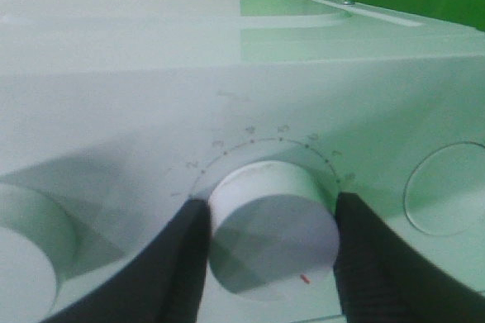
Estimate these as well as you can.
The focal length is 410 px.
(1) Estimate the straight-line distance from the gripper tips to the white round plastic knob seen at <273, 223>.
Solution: Roughly 1.5 cm
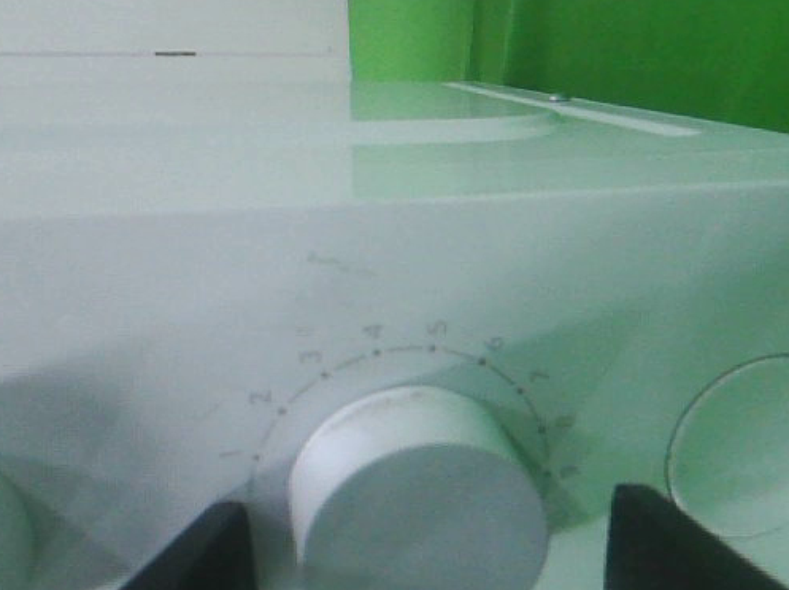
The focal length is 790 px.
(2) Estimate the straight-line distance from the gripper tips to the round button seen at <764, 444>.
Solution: Roughly 6.3 cm
